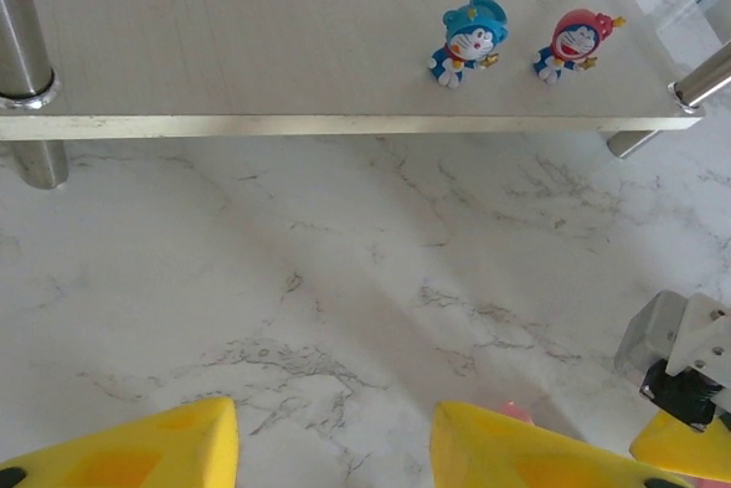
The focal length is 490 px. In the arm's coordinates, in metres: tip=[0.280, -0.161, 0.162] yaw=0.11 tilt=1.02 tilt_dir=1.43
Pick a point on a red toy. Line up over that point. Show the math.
Red toy: at (576, 46)
Going straight down, the gripper lands at: (218, 472)
Gap right in the image ≈ 0.180 m
Gap up in the image ≈ 0.249 m
Image right, in the arm's axes = (cos(yaw), sin(yaw)) = (cos(0.11), sin(0.11)) = (0.994, 0.110)
Image up, in the arm's axes = (-sin(yaw), cos(yaw)) = (-0.110, 0.994)
Move = gap right × image right + gap up × image up = 0.180 × (0.994, 0.110) + 0.249 × (-0.110, 0.994) = (0.152, 0.267) m
New position = tip + move = (0.280, -0.161) + (0.152, 0.267) = (0.432, 0.106) m
Length of the move = √(0.152² + 0.267²) = 0.307 m
Lined up to begin with (within 0.02 m)? 0.307 ≥ 0.02, so no
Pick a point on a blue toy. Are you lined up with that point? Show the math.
Blue toy: at (470, 41)
Going straight down, the gripper lands at: (218, 472)
Gap right in the image ≈ 0.095 m
Gap up in the image ≈ 0.212 m
Image right, in the arm's axes = (cos(yaw), sin(yaw)) = (cos(0.11), sin(0.11)) = (0.994, 0.110)
Image up, in the arm's axes = (-sin(yaw), cos(yaw)) = (-0.110, 0.994)
Move = gap right × image right + gap up × image up = 0.095 × (0.994, 0.110) + 0.212 × (-0.110, 0.994) = (0.071, 0.221) m
New position = tip + move = (0.280, -0.161) + (0.071, 0.221) = (0.351, 0.060) m
Length of the move = √(0.071² + 0.221²) = 0.232 m
Lined up (within 0.02 m)? 0.232 ≥ 0.02, so no
